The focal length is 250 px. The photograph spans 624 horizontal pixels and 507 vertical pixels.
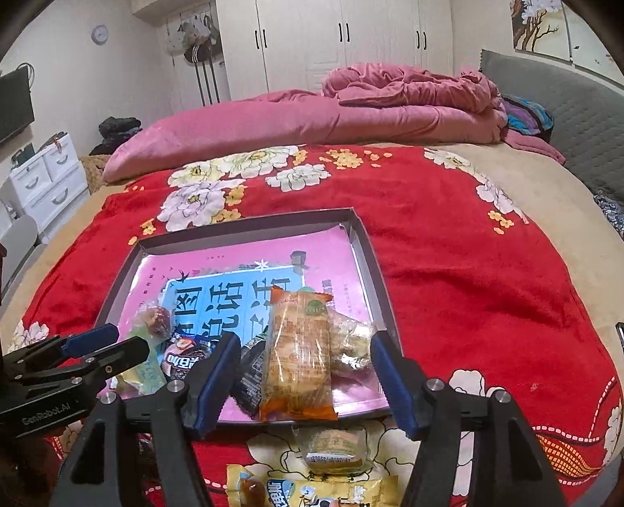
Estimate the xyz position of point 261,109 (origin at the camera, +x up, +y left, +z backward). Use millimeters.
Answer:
(409, 139, -610)

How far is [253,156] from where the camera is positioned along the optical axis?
1.675 ft

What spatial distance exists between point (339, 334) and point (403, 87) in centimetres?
75.2

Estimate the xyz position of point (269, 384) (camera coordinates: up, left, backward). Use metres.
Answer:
(-0.079, 0.026, -0.134)

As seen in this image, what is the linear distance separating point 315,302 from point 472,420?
0.444 ft

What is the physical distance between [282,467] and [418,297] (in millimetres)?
194

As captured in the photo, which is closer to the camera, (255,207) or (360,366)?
(360,366)

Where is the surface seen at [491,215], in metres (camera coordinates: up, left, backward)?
(0.064, -0.274, -0.305)

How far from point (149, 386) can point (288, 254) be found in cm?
20.5

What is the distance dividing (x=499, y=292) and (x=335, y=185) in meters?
0.27

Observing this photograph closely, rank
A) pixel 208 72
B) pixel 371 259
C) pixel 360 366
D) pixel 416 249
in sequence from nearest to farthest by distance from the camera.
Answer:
pixel 360 366 → pixel 371 259 → pixel 416 249 → pixel 208 72

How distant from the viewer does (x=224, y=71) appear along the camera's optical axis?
233.7cm

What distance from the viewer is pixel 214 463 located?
12.7 centimetres

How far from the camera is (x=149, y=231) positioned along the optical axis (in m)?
0.36

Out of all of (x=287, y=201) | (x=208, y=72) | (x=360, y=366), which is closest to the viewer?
(x=360, y=366)

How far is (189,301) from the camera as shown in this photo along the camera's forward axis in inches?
9.71

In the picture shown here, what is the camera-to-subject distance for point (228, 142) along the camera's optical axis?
21.83 inches

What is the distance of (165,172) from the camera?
21.03 inches

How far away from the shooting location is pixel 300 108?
604 millimetres

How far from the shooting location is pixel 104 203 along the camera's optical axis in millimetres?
446

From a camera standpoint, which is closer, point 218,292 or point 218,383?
point 218,383

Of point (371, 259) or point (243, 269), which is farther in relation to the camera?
point (243, 269)

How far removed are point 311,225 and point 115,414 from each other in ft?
0.91
